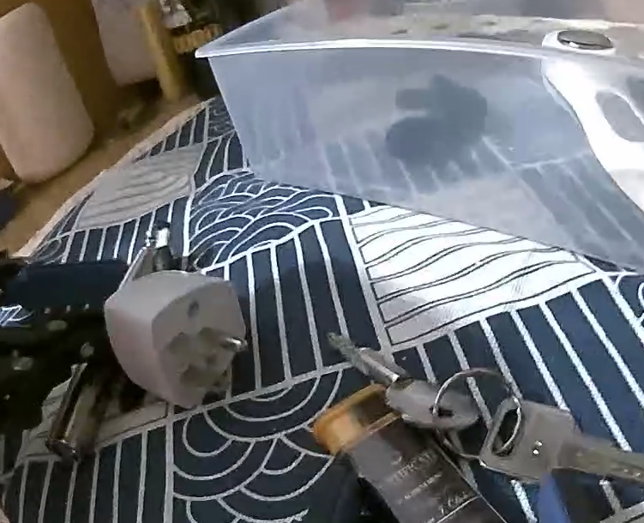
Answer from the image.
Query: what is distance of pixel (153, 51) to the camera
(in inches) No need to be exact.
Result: 17in.
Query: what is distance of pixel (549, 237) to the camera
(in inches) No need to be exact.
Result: 7in.
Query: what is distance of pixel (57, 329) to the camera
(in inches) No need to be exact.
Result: 6in.
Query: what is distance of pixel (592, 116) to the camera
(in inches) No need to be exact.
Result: 5in.
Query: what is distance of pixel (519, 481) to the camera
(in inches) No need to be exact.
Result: 4in.
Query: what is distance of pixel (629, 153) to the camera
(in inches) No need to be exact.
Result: 5in.
